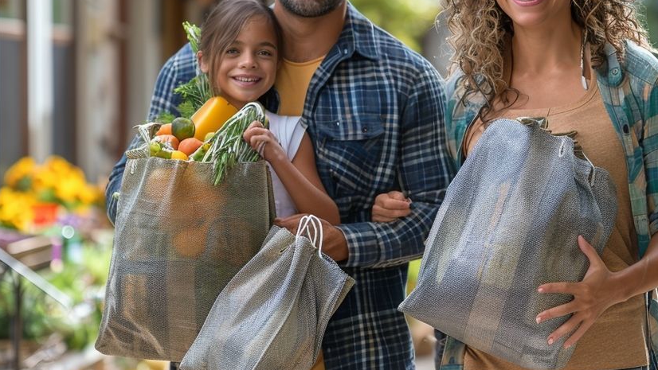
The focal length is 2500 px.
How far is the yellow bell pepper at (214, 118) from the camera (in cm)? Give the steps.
Endpoints: (194, 137), (229, 102)
Actual span ≈ 12.0 cm
Apparent span = √((229 − 194)² + (137 − 102)²) = 49 px
Distance = focal length × actual span / apparent span = 2500 × 12.0 / 49 = 612.2 cm
